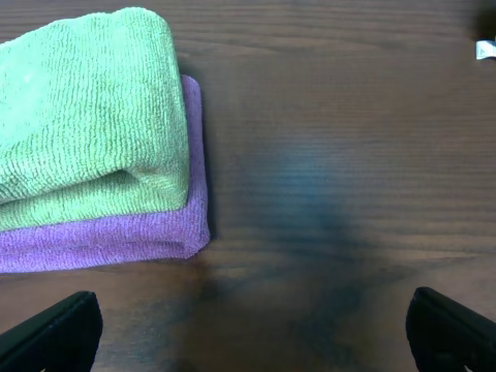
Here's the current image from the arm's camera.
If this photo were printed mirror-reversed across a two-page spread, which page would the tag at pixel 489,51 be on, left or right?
Left.
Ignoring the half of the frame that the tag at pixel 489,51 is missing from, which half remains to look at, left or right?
Right.
